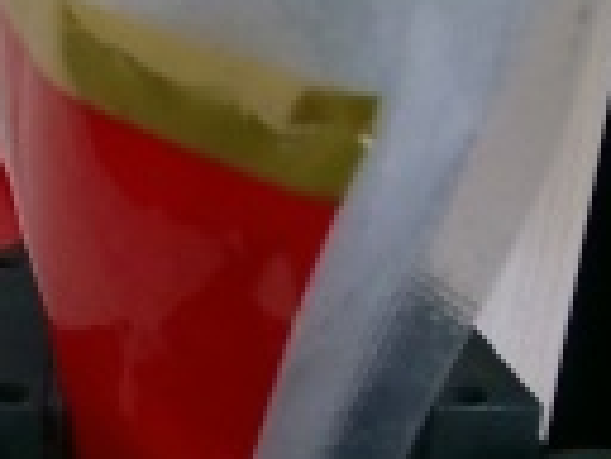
Measured from the camera, the farther of point column 589, row 404 and point column 579, row 169 is point column 589, row 404.
The z-distance from the camera to point column 35, row 370 is 8.4 centimetres.
From point column 579, row 169 to point column 589, row 404 it is 10.4 centimetres.
